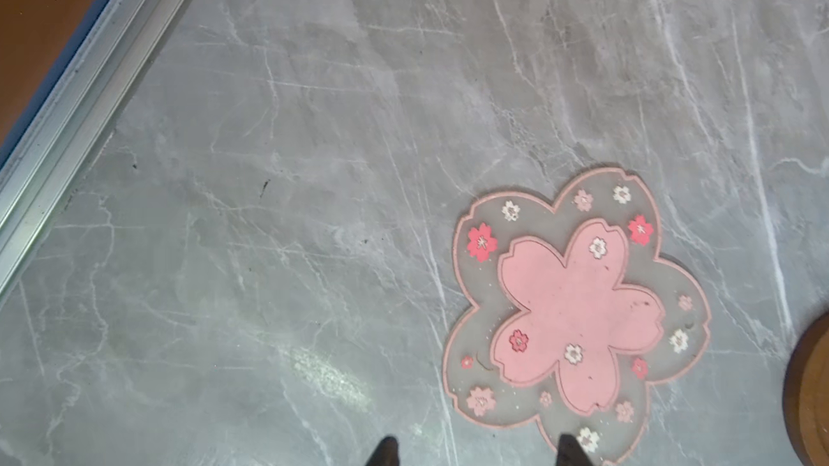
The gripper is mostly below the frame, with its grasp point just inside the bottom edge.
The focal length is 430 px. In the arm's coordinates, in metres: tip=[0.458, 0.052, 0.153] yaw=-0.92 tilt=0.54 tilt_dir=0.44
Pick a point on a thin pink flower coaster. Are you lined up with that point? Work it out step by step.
Thin pink flower coaster: at (585, 323)
Going straight down, the gripper lands at: (442, 332)
Gap right in the image ≈ 0.079 m
Gap up in the image ≈ 0.003 m
Image right, in the arm's axes = (cos(yaw), sin(yaw)) = (cos(-0.92), sin(-0.92)) = (0.606, -0.796)
Image up, in the arm's axes = (-sin(yaw), cos(yaw)) = (0.796, 0.606)
Move = gap right · image right + gap up · image up = 0.079 · (0.606, -0.796) + 0.003 · (0.796, 0.606) = (0.050, -0.061) m
New position = tip + move = (0.458, 0.052) + (0.050, -0.061) = (0.508, -0.009) m
Distance to move = √(0.050² + (-0.061)²) = 0.079 m
Lined up (within 0.02 m)? 0.079 ≥ 0.02, so no
